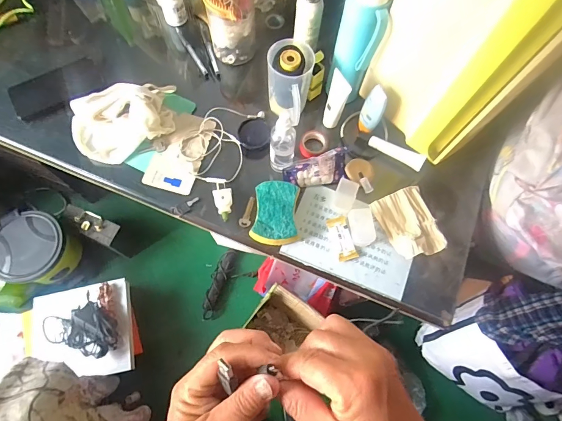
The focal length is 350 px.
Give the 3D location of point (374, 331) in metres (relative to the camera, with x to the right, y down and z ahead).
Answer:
(0.336, 0.437, 1.270)

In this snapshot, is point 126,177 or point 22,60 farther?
point 22,60

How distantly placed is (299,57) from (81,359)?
1080 millimetres

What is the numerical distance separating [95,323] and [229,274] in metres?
0.484

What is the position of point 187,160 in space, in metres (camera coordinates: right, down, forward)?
(-0.167, -0.090, 0.631)

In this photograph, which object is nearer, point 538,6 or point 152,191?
point 538,6

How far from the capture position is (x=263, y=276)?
4.250ft

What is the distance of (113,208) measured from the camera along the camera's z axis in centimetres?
137.2

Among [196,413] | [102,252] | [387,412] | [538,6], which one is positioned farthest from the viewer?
[102,252]

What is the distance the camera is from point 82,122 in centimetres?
62.1

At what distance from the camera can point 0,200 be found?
1.428 m

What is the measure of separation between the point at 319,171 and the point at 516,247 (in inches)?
15.27

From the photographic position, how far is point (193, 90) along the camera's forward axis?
121.2 cm

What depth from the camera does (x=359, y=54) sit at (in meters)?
0.566

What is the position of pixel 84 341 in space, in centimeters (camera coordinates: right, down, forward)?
(-58.8, 39.2, 105.6)

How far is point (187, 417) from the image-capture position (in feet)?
0.867

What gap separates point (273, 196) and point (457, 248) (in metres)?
0.342

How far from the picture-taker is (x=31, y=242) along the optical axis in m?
1.122

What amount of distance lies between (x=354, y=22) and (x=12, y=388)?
38.75 inches

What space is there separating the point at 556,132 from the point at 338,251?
326mm

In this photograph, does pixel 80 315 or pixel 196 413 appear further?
pixel 80 315

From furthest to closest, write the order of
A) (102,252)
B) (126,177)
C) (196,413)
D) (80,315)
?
1. (102,252)
2. (80,315)
3. (126,177)
4. (196,413)

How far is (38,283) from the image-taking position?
1202mm
